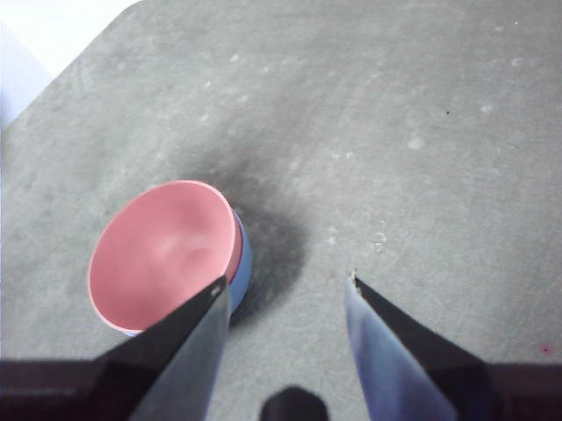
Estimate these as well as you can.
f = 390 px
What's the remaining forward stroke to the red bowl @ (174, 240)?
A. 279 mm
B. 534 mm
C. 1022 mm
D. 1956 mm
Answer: A.
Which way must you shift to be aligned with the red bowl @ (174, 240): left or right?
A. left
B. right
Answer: A.
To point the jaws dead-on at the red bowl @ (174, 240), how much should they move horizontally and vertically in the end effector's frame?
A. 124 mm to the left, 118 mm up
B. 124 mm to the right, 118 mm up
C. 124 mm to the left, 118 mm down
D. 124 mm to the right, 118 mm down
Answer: C.
